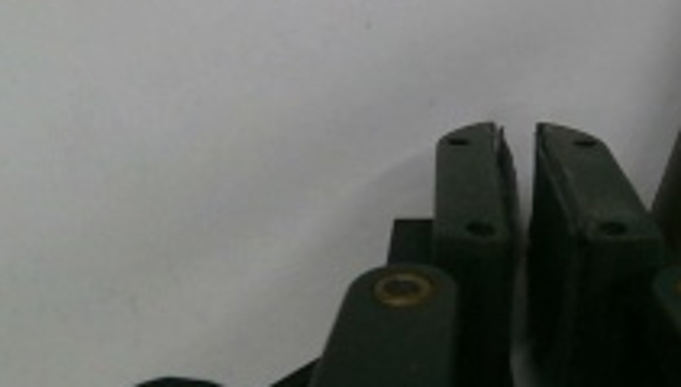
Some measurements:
Q: which of the spot at 679,243 and the spot at 66,369 does the camera see from farther away
A: The spot at 66,369
Q: The spot at 398,333 and the spot at 376,256: which one is nearer to the camera?
A: The spot at 398,333
Q: Measure how far the spot at 398,333 and the spot at 679,243 are from each other. Answer in millimetres. A rough figure will do.
A: Roughly 52 mm
Q: How long would a straight line from the spot at 492,11 to the spot at 579,75 be? Answer in millimetres. A rough figure will do.
A: Roughly 20 mm
Q: In this image, is the spot at 492,11 over 90 mm away from the camera?
A: Yes
Q: I'd like to know the distance between the spot at 376,256 and the spot at 88,127. Answer in millimetres. A rough figure will do.
A: Roughly 58 mm
